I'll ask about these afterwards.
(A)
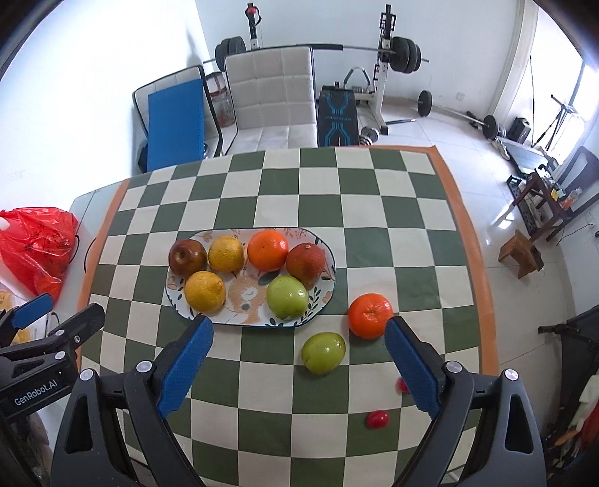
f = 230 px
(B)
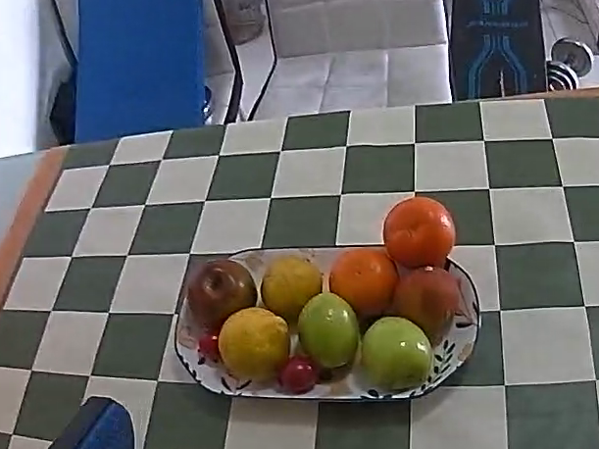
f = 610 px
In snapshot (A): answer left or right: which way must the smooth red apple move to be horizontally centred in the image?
right

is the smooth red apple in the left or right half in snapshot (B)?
right

